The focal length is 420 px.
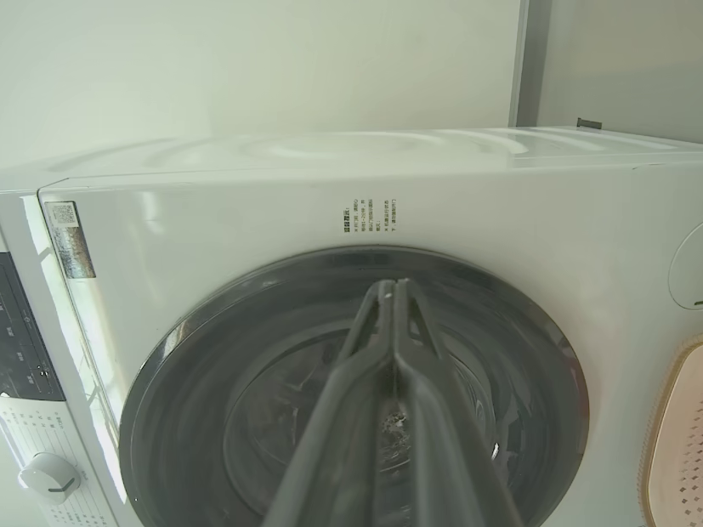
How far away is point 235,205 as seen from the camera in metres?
0.381

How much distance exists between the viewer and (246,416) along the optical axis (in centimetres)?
46.9

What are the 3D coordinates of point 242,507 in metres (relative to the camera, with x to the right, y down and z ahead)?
(-0.127, 0.287, 0.500)

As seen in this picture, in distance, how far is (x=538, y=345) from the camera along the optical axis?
40.8 cm

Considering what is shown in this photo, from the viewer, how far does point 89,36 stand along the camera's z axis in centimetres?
92.7

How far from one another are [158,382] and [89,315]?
92 millimetres

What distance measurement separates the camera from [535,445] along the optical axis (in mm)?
451

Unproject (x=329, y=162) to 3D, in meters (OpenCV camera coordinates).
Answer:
(-0.021, -0.100, 0.431)

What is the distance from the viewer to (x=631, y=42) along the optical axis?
66.4 cm

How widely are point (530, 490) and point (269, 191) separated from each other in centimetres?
45.0

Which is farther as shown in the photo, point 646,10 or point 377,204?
point 646,10

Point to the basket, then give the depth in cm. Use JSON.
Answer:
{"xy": [685, 462], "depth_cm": 42.5}

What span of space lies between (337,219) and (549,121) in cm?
83.4

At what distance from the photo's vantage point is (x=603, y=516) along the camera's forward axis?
0.526 m

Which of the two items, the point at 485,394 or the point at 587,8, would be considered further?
the point at 587,8

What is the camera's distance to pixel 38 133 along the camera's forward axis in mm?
995

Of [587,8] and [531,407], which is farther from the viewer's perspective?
[587,8]

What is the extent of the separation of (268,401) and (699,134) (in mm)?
668
